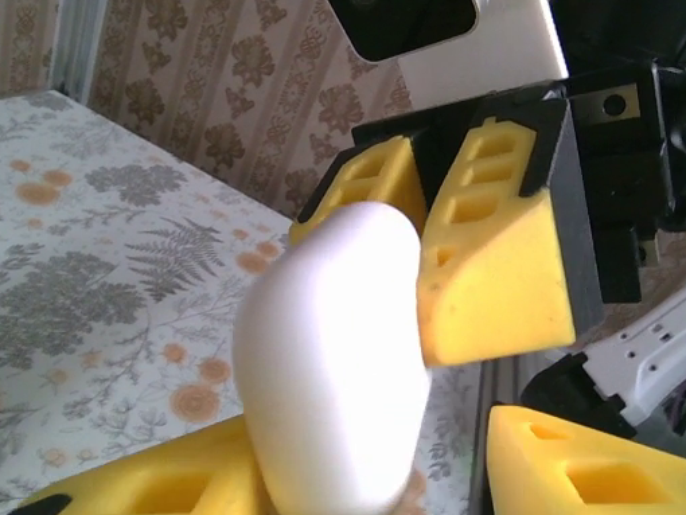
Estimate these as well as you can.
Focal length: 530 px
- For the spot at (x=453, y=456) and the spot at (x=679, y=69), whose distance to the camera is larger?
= spot at (x=453, y=456)
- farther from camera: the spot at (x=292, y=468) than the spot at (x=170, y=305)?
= no
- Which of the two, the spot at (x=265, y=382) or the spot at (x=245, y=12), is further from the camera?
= spot at (x=245, y=12)
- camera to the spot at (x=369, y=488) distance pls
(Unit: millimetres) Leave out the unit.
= 71
